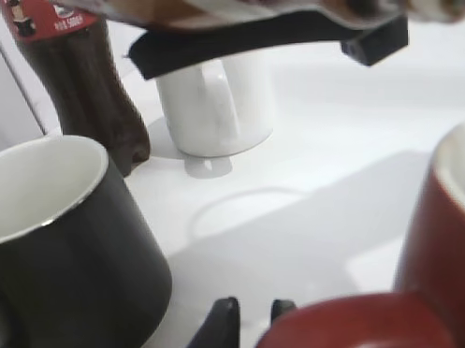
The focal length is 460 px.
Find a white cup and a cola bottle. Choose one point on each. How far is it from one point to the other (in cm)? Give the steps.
White cup: at (216, 104), depth ≈ 31.5 cm
Cola bottle: at (80, 84), depth ≈ 31.7 cm
Offset in the image plane ≈ 9.4 cm
Depth offset = 31.7 - 31.5 = 0.2 cm
Total distance = sqrt(offset in the image plane^2 + depth offset^2) = sqrt(9.4^2 + 0.2^2) = 9.4 cm
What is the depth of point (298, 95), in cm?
41.1
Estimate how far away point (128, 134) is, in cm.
35.1
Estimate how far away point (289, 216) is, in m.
0.282
